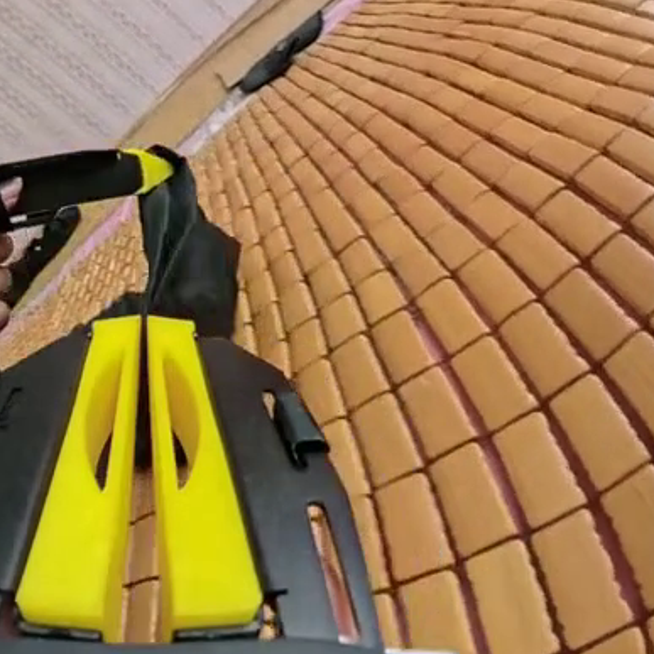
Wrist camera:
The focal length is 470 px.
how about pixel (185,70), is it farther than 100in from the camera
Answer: No
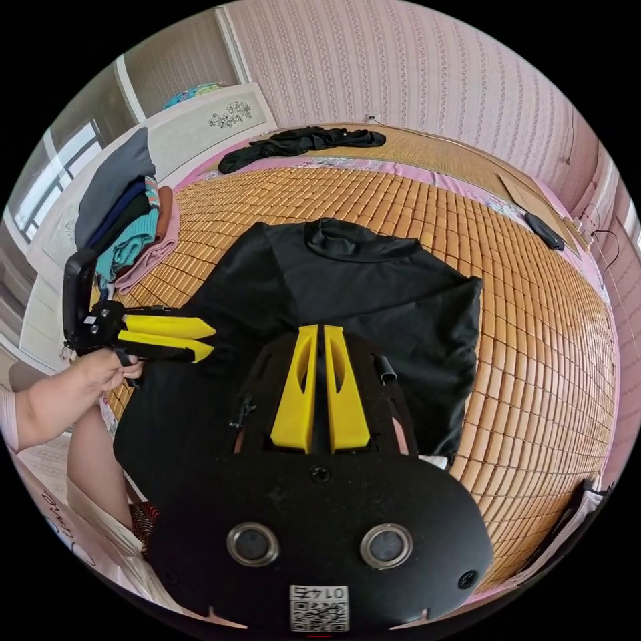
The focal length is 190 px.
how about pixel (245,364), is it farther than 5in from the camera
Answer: Yes
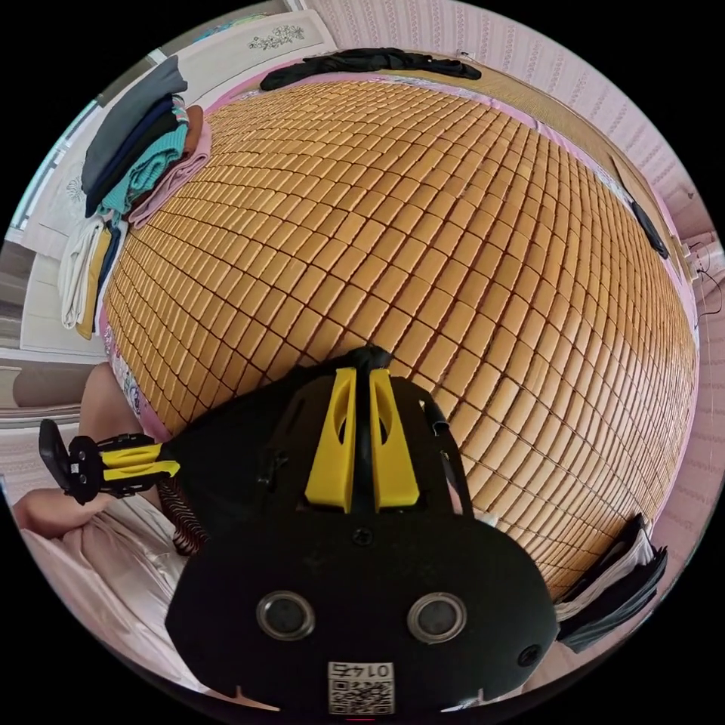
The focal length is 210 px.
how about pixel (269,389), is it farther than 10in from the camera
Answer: No
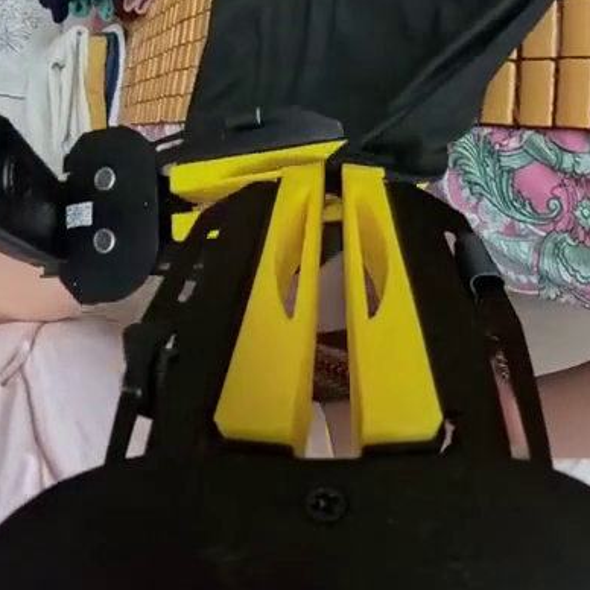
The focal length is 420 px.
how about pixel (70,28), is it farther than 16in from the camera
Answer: Yes
